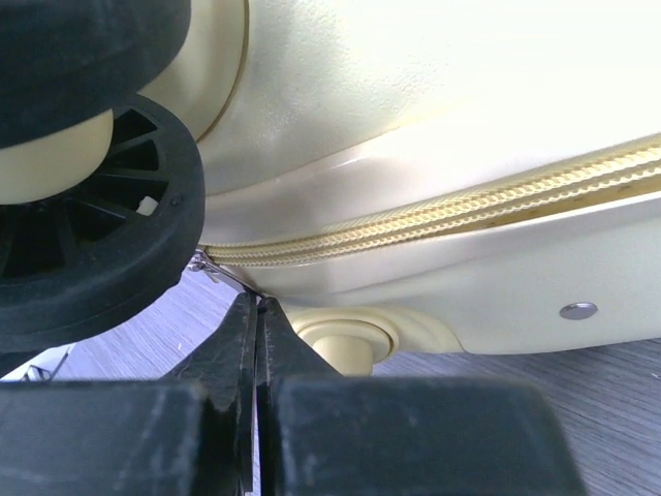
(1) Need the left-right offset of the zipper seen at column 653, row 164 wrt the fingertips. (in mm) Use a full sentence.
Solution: Measured left/right from the fingertips, the zipper seen at column 653, row 164 sits 92 millimeters to the right.
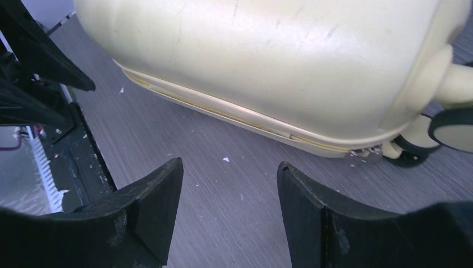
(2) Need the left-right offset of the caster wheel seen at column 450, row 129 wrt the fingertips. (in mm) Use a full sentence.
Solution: Measured left/right from the fingertips, the caster wheel seen at column 450, row 129 sits 145 millimeters to the right.
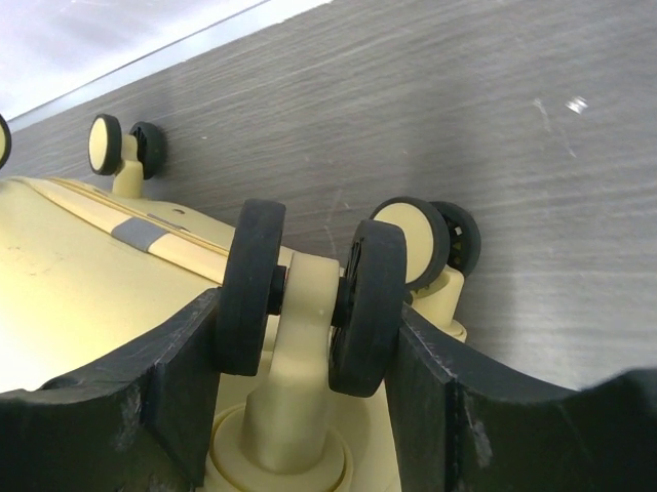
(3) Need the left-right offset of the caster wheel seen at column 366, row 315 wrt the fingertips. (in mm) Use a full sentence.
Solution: Measured left/right from the fingertips, the caster wheel seen at column 366, row 315 sits 17 millimeters to the right.
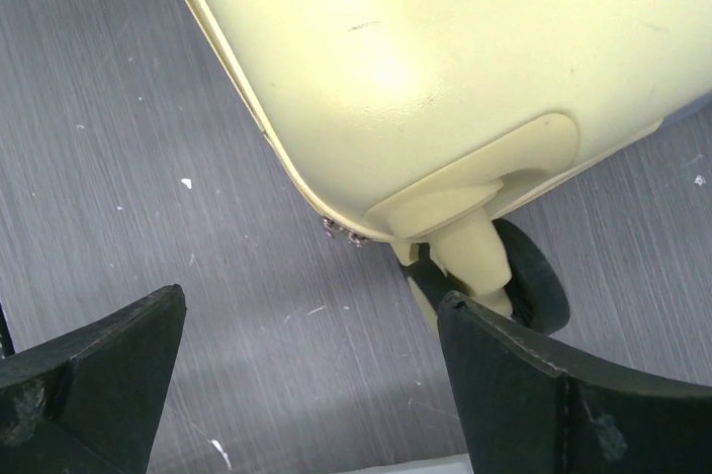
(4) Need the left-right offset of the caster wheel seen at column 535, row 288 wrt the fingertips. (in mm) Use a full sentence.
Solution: Measured left/right from the fingertips, the caster wheel seen at column 535, row 288 sits 84 millimeters to the right.
